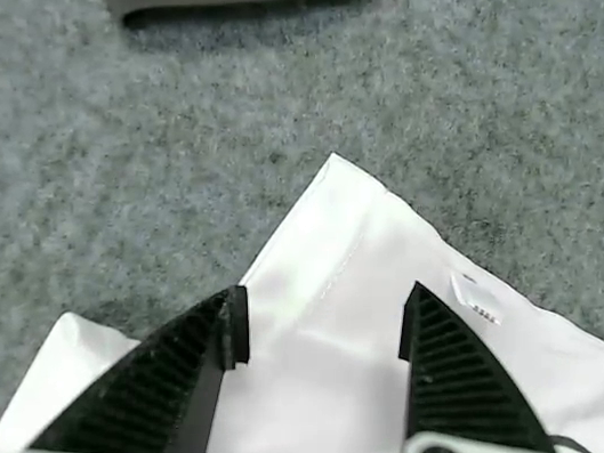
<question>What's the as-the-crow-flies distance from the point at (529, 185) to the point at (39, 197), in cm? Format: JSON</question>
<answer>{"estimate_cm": 15.2}</answer>
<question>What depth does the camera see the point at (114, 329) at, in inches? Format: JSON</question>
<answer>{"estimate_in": 5.6}</answer>
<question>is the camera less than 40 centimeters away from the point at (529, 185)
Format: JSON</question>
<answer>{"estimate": true}</answer>
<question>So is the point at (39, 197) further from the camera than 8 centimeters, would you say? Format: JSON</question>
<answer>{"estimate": true}</answer>
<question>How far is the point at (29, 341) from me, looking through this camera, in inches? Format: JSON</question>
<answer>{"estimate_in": 5.4}</answer>
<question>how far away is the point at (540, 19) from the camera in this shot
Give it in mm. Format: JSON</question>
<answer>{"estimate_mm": 181}</answer>
